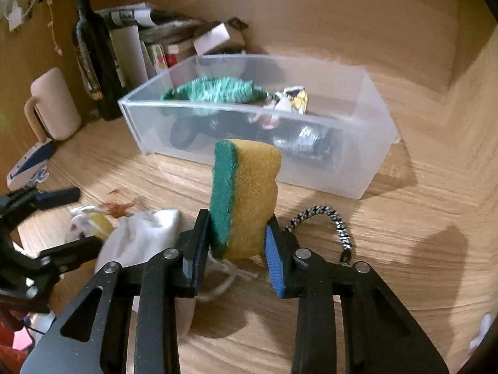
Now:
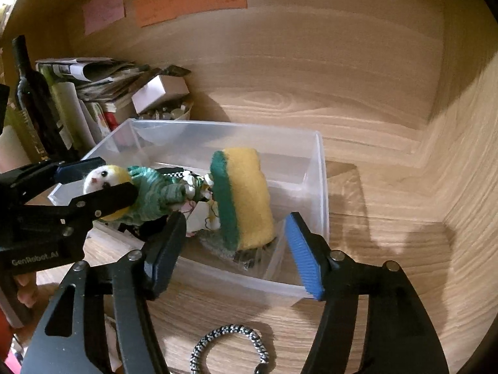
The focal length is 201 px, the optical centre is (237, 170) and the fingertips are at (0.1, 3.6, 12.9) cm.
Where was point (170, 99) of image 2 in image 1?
[229, 47]
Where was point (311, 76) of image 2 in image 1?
[354, 37]
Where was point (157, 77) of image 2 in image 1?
[220, 25]
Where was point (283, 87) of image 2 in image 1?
[330, 44]
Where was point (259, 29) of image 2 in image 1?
out of view
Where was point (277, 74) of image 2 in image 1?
[325, 34]
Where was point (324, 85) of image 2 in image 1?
[364, 47]
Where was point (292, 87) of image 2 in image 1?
[338, 45]
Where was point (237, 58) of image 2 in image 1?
[291, 19]
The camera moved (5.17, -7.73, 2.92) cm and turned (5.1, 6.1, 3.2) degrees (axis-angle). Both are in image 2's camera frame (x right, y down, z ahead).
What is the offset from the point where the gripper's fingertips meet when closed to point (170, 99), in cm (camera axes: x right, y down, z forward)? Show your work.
Same point in image 1: (229, 47)
Lens distortion: too large to triangulate
Depth by eye ≈ 30.0 cm
Right of the camera ≈ -10.9 cm
Down from the camera ≈ -11.6 cm
Offset = (right, down, depth) - fingertips = (-10.9, -11.6, 30.0) - (0.1, 3.6, 12.9) = (-11.0, -15.2, 17.1) cm
Between the fingers? no
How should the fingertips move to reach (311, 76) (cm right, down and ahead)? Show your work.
Same point in image 1: (354, 37)
Lens distortion: too large to triangulate
Depth by eye ≈ 25.8 cm
Right of the camera ≈ 11.0 cm
Down from the camera ≈ -13.9 cm
Offset = (right, down, depth) - fingertips = (11.0, -13.9, 25.8) - (0.1, 3.6, 12.9) = (10.9, -17.5, 12.9) cm
Between the fingers? no
